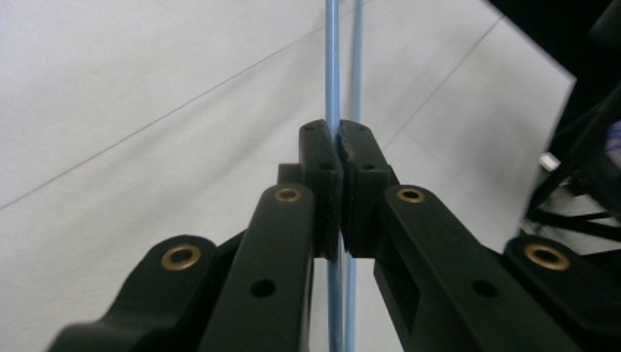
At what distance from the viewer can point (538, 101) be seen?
0.305 meters

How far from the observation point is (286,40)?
21.2 centimetres

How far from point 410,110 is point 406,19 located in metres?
0.103

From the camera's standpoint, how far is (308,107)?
0.195 m

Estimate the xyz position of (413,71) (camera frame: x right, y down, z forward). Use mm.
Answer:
(82, -83, 251)

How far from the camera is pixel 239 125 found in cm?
17.1

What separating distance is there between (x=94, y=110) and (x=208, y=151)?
54 millimetres

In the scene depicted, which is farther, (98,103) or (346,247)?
(98,103)

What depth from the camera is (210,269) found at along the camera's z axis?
6.0 centimetres

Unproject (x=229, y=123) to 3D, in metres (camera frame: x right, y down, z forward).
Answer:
(-0.043, -0.028, 0.169)

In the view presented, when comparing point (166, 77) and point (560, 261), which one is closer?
point (560, 261)

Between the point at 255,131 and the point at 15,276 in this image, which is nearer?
the point at 15,276

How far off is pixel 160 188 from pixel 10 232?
0.172 ft

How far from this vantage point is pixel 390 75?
0.238 metres

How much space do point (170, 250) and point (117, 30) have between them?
15.7 centimetres

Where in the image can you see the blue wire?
[333, 66]

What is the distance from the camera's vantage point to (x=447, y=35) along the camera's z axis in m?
0.292

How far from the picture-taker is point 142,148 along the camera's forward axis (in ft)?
0.481
